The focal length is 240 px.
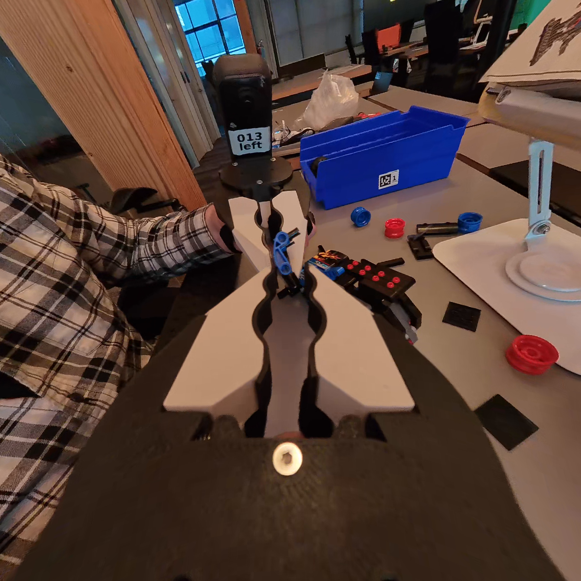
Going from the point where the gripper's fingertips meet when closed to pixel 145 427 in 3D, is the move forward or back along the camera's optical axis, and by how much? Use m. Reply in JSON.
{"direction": "back", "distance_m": 0.094}

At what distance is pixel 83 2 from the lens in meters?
0.470

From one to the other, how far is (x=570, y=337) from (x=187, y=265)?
1.567 ft

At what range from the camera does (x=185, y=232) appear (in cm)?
36.4

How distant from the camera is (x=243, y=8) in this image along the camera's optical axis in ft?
11.678

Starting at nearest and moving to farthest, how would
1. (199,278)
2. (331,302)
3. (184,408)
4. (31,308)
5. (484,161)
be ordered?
(184,408), (331,302), (31,308), (199,278), (484,161)

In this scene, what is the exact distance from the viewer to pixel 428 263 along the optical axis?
1.152 feet

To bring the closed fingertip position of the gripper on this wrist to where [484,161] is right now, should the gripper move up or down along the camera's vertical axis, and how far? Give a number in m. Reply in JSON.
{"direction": "up", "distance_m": 0.264}

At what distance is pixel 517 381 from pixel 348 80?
3.315 feet

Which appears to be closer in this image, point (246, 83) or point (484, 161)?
point (246, 83)

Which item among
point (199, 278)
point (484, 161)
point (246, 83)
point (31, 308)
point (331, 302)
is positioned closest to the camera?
point (331, 302)

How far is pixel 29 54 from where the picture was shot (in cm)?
49.0

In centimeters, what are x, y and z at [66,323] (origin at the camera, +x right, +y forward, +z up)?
(-23.8, 25.9, -3.5)

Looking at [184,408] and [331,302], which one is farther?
[331,302]

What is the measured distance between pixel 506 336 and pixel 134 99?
2.744 ft

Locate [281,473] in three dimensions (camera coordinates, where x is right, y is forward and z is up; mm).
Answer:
(-2, 47, -36)

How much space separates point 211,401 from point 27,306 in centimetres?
28.9

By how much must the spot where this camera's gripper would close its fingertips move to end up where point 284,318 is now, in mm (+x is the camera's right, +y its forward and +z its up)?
(-8, 185, -54)

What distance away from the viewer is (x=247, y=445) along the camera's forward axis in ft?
0.168

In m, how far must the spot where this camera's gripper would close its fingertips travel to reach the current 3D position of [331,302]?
0.057

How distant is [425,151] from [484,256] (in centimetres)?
25.4

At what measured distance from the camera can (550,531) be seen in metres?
0.158

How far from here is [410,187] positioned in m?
0.517

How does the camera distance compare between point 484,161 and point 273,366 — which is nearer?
point 273,366

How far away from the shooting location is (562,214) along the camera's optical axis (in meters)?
0.371

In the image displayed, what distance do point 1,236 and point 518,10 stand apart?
11.651 feet

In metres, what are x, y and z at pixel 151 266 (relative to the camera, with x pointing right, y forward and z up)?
(-0.230, 0.403, 0.040)
